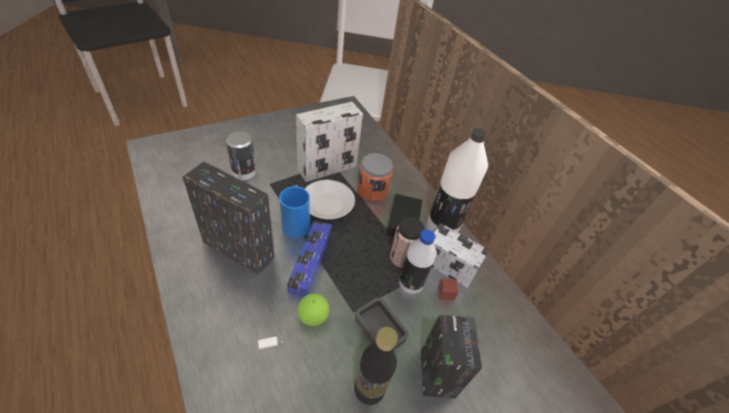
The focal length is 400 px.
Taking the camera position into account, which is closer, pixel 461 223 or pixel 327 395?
pixel 327 395

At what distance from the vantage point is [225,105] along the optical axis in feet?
8.013

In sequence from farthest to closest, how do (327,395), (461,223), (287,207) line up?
(461,223) → (287,207) → (327,395)

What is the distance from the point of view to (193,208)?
846 mm

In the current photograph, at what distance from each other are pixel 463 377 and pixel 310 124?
2.159 feet

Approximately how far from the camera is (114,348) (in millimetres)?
1404

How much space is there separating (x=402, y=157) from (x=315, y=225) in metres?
0.409

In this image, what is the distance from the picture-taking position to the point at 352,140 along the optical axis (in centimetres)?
109.2

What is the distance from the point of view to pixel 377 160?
1044 millimetres

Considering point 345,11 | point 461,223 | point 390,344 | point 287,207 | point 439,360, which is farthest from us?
point 345,11

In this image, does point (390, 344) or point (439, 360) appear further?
point (439, 360)

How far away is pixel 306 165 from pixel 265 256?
29.5cm

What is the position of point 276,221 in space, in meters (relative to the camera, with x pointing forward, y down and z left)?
(1.006, 0.038, 0.224)

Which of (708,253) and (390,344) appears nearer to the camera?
(390,344)

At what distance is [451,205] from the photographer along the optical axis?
93.2cm

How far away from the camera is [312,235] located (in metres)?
0.942

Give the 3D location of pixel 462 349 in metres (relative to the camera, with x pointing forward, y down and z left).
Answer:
(0.661, 0.239, -0.163)

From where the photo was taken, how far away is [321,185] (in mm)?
1086

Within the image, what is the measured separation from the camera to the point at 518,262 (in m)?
1.127

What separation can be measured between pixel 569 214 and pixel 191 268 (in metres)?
0.881

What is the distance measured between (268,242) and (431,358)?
0.414 meters

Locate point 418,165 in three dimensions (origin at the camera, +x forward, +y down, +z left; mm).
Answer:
(1450, -150, -197)

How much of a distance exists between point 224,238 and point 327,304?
0.879 feet
